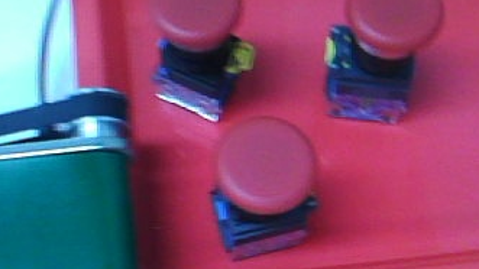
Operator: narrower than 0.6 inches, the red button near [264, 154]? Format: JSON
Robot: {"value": false}
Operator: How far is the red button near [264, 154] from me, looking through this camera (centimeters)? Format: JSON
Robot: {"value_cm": 26.0}
